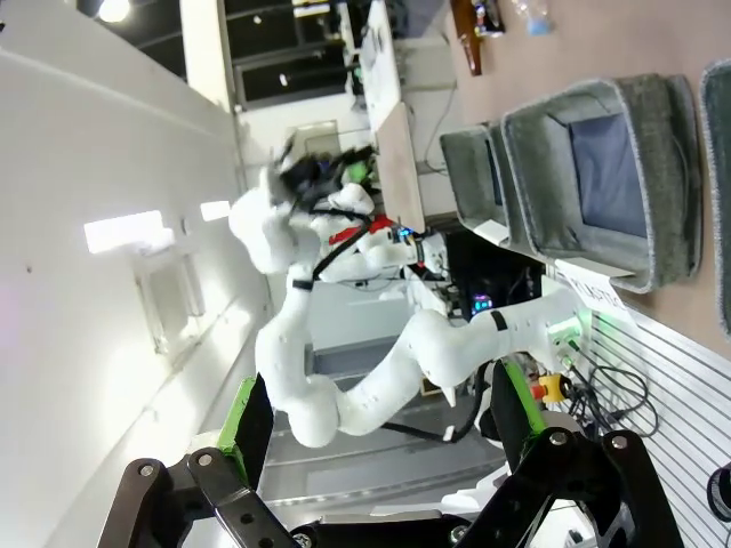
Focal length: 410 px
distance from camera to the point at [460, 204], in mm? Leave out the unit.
927
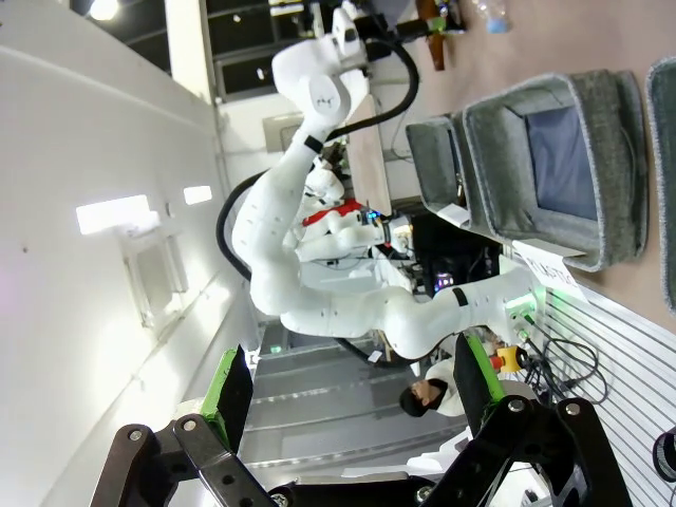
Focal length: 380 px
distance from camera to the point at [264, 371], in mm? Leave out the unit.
5102
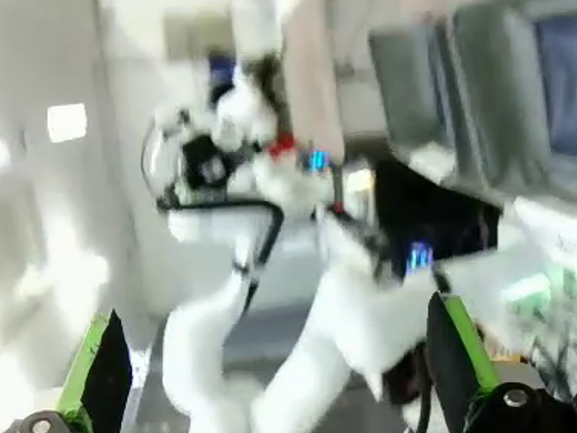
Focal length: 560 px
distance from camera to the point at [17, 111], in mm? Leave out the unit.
3264
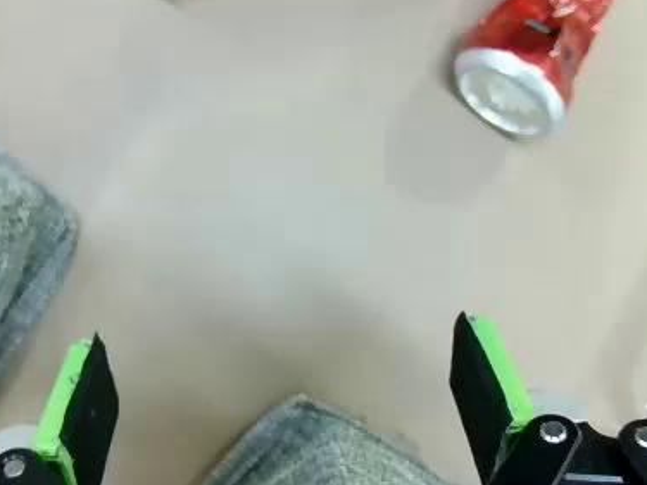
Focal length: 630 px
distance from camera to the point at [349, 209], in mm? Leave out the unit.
260
